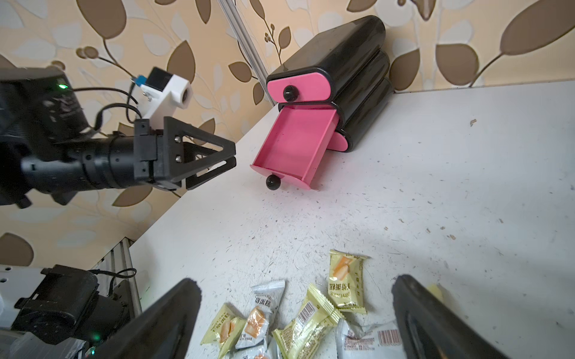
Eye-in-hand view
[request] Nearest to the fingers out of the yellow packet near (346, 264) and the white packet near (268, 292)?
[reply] The yellow packet
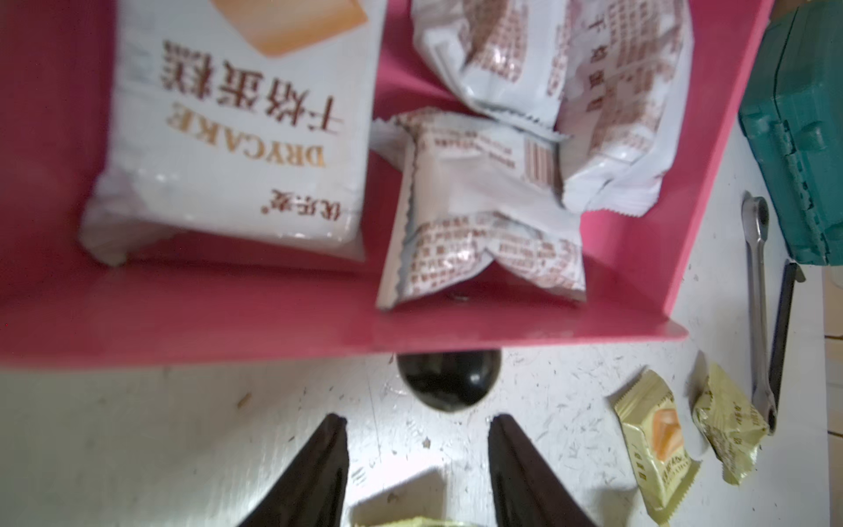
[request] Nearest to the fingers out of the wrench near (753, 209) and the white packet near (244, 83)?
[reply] The white packet
